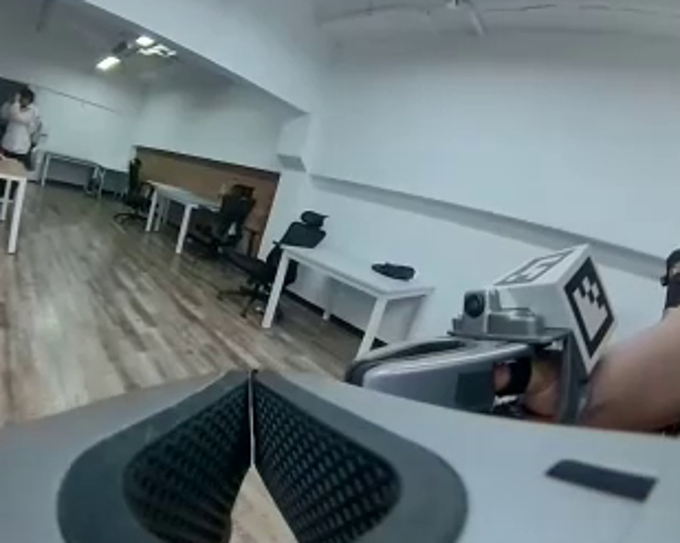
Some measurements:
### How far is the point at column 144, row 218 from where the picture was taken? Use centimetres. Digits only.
502.3

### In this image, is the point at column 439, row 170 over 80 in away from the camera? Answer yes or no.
yes

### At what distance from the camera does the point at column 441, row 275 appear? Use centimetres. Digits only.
293.6

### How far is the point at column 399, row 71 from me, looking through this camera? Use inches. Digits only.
119.1

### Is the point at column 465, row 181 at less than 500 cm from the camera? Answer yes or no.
yes

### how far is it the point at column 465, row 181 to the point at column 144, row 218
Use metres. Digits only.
5.020

